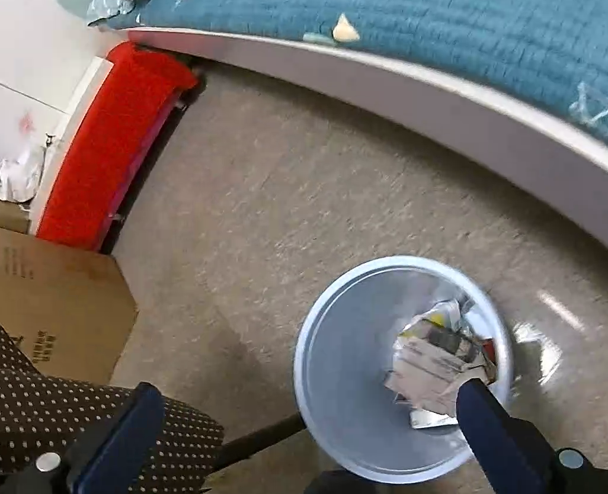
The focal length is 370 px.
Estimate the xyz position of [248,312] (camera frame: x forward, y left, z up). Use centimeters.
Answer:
(85.4, 13.4, -15.4)

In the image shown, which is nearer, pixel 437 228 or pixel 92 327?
pixel 437 228

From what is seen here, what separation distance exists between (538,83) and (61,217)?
1.393 metres

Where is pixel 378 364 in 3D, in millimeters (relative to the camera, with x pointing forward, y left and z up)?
(566, -122, -190)

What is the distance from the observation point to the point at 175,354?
98.2 centimetres

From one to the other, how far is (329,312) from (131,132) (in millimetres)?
1082

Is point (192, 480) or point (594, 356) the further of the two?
point (594, 356)

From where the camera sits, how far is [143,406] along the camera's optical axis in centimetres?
9.2

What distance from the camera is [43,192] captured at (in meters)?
1.075

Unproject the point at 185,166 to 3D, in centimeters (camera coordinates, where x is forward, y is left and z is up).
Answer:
(117.5, 40.0, 27.9)

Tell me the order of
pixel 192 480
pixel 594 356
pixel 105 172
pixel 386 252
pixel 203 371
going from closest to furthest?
pixel 192 480, pixel 594 356, pixel 386 252, pixel 203 371, pixel 105 172

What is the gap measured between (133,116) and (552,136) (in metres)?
1.268

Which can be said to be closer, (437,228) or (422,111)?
(422,111)

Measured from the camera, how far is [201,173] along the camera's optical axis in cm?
110.4

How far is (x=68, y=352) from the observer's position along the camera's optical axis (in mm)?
1019

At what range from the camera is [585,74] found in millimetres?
159

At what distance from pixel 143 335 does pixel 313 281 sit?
0.679m

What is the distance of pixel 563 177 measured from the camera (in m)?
0.228

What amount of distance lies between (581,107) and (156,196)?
4.212 ft

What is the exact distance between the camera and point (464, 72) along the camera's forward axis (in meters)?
0.230

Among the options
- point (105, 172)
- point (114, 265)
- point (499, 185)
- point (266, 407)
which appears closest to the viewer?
point (499, 185)

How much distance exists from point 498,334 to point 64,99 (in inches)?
64.55

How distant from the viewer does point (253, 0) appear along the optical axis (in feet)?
1.375
